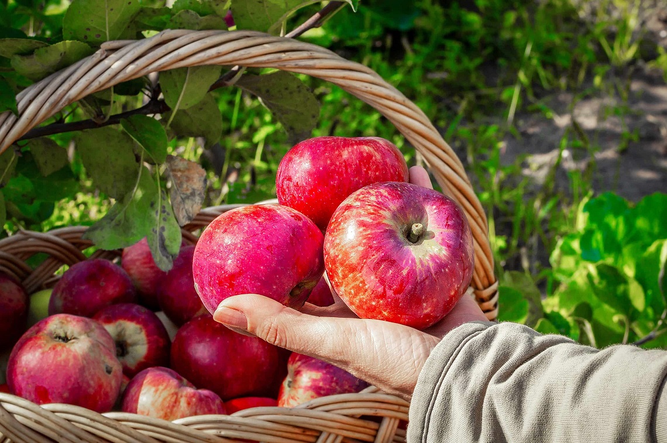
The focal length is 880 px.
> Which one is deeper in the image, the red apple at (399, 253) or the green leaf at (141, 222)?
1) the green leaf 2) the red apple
1)
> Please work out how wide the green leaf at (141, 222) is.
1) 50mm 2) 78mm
1)
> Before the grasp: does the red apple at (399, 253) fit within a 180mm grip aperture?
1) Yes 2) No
1)
